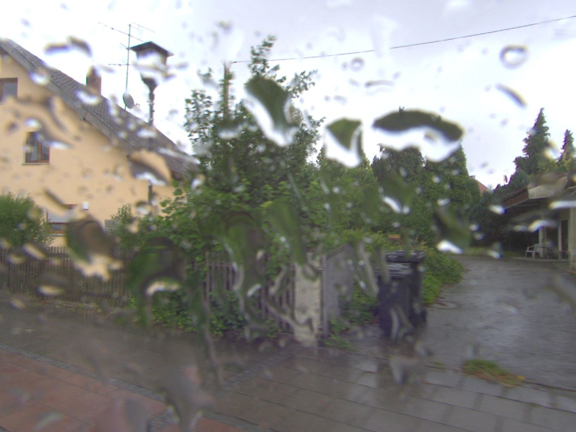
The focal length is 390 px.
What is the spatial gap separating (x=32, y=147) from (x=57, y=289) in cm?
1008

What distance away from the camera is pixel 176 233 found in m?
6.12

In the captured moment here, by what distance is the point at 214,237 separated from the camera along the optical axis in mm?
6203

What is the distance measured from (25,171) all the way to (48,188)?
1164 mm

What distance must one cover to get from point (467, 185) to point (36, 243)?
32649mm

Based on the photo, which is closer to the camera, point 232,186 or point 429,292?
point 232,186

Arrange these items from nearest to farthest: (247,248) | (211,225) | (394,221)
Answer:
1. (247,248)
2. (211,225)
3. (394,221)

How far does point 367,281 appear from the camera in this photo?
7.39 meters

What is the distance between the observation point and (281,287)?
5.10 m

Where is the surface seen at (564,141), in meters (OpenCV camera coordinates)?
(36.31, -9.40, 50.58)

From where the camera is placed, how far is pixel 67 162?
14.7m

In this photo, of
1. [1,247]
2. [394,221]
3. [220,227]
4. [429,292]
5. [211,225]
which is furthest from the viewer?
[394,221]

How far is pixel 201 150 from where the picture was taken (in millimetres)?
6142

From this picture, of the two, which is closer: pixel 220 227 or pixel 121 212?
pixel 220 227

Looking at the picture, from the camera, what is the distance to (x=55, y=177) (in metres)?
14.7

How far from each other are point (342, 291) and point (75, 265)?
5101 millimetres

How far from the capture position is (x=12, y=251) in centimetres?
835

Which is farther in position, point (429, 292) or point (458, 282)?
point (458, 282)

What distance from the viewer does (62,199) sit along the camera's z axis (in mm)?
14614

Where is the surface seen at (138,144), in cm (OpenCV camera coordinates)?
(-573, -264, 1505)

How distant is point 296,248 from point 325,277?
64 cm

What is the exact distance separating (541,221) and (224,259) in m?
24.6

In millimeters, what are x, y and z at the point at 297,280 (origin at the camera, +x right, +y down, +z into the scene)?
(118, 782, 4908)
